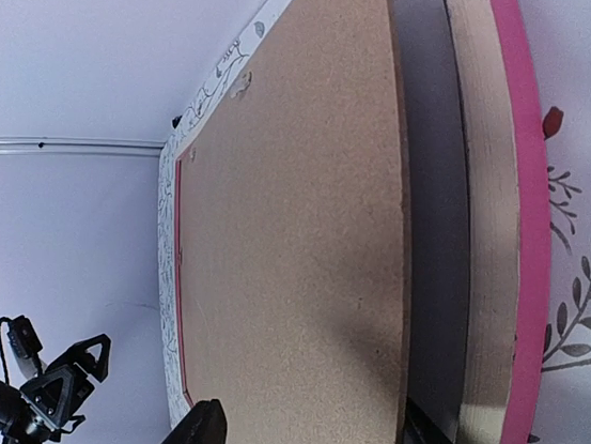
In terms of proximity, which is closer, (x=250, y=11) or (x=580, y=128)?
(x=580, y=128)

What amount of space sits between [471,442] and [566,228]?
0.207ft

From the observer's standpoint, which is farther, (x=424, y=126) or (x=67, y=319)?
(x=67, y=319)

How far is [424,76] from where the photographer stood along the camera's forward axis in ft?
0.383

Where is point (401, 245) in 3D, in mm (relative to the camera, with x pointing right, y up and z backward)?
(27, -6, -91)

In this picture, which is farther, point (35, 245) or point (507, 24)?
point (35, 245)

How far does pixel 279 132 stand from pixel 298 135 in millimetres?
22

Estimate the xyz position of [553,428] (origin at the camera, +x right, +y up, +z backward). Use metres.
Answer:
(0.071, -0.056, -0.071)

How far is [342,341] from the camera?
11.3 centimetres

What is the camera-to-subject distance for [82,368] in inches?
16.20

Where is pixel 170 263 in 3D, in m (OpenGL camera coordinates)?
(-0.210, -0.069, -0.587)

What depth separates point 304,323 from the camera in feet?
0.456

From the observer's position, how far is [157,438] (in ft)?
2.438

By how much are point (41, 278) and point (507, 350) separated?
0.845 m

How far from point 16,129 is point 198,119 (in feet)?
1.551

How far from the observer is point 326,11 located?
4.92 inches

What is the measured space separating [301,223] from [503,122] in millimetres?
85

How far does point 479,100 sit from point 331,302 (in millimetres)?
79

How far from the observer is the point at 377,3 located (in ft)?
0.314

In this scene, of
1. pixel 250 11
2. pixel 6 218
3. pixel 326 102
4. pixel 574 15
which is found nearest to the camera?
pixel 574 15

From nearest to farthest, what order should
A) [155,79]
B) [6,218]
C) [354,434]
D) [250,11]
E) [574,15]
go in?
[574,15] < [354,434] < [250,11] < [155,79] < [6,218]

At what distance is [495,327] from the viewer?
0.079 m

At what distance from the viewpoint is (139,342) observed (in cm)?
75.1
